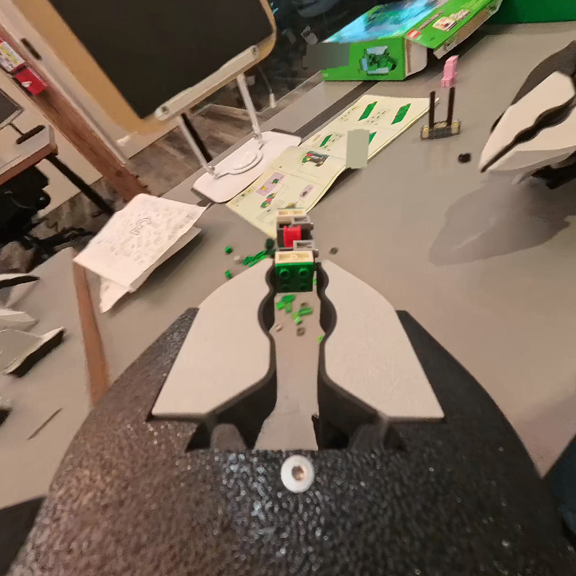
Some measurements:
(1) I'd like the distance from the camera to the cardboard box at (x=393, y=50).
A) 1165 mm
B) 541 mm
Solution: B)
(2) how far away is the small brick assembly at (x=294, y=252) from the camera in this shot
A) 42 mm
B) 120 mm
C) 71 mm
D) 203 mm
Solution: B)
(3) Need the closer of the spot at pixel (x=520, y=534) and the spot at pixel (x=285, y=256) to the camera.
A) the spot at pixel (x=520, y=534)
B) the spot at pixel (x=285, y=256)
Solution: A)
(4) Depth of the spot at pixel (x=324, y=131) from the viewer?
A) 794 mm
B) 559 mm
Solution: B)
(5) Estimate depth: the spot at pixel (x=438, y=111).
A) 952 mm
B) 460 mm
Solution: B)
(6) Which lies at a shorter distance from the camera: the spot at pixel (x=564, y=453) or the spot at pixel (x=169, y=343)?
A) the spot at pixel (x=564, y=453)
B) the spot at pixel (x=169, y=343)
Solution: B)
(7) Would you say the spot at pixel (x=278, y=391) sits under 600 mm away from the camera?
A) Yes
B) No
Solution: A)
